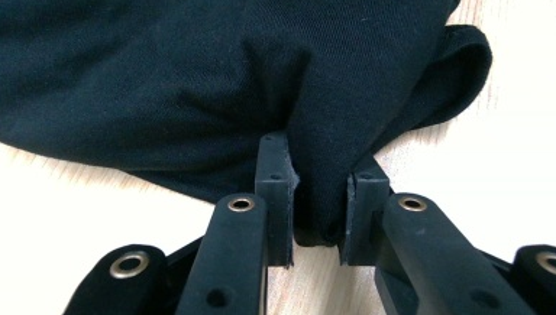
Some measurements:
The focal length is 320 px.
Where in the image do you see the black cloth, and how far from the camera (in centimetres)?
column 323, row 192, 8 centimeters
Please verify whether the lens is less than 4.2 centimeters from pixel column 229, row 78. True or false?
false
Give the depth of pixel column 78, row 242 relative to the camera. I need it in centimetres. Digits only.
12
